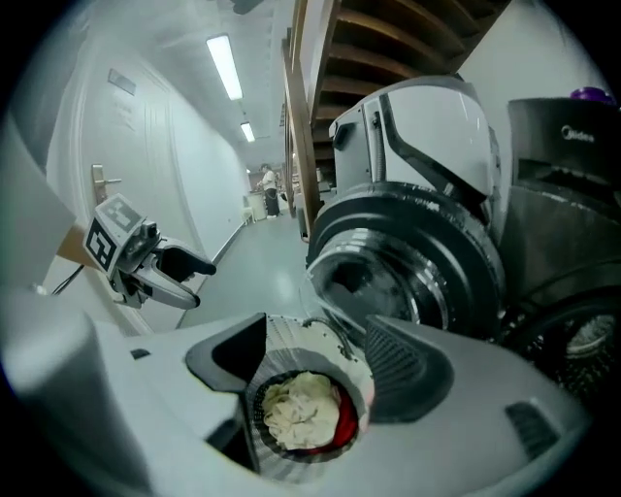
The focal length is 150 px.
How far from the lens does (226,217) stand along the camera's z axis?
7.978 feet

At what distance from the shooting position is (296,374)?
0.442m

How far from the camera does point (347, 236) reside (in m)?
0.264

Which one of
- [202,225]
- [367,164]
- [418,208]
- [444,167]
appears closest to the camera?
[418,208]

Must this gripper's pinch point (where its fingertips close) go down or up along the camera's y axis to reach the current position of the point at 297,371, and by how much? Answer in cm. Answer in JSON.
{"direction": "down", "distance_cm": 40.8}

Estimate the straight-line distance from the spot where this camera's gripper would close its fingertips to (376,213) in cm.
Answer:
18.1

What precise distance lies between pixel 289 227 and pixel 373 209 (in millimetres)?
2616

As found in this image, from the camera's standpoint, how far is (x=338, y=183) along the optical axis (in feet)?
2.378

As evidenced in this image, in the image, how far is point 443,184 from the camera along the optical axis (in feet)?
0.988

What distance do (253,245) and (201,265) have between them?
2248 mm

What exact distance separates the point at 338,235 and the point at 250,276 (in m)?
1.485

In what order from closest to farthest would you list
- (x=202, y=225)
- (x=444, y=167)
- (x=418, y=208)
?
1. (x=418, y=208)
2. (x=444, y=167)
3. (x=202, y=225)

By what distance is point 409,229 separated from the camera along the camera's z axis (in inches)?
7.22

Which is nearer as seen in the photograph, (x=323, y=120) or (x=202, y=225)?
(x=323, y=120)

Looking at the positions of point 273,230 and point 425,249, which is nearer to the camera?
point 425,249

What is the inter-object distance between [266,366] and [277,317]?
24.2 centimetres

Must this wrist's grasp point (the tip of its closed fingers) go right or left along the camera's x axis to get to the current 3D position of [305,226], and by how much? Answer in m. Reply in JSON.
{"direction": "left", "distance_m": 0.138}

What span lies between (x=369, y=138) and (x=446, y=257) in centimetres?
49.4

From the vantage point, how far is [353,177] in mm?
584

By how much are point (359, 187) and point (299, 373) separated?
0.627 metres

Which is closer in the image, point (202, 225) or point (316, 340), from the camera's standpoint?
point (316, 340)

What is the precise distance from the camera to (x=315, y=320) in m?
0.294

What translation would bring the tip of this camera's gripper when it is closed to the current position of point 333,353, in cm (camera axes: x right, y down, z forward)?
(4.4, 19.9, 18.8)

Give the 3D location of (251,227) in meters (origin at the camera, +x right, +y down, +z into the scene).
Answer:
(-1.591, -0.446, 3.365)

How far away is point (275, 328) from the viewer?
370 mm

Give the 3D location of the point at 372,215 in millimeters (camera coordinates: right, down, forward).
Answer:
(88, -49, 223)

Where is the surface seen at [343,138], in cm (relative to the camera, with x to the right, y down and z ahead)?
(11.7, -47.0, 54.9)
